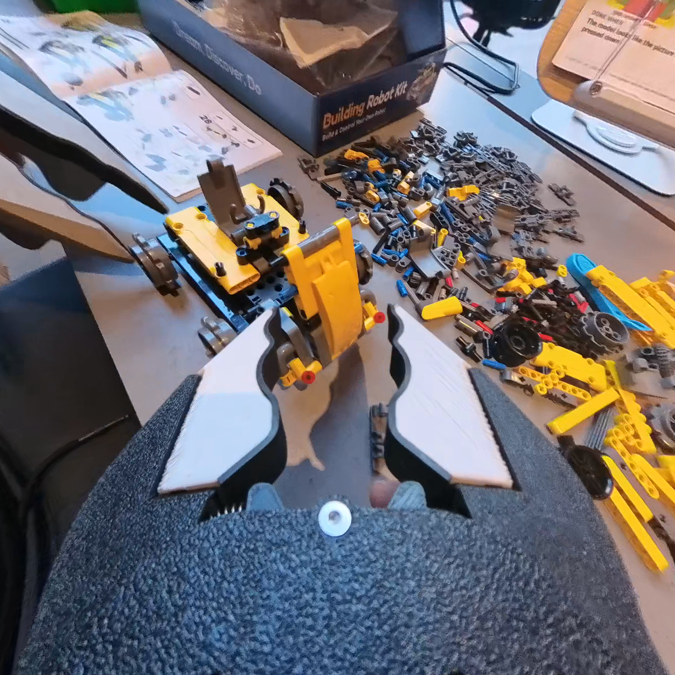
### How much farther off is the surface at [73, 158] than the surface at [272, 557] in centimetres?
By about 14.2 cm.

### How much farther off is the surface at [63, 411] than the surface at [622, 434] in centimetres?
By about 3.9 cm.

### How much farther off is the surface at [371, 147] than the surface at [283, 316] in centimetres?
By about 17.8 cm.

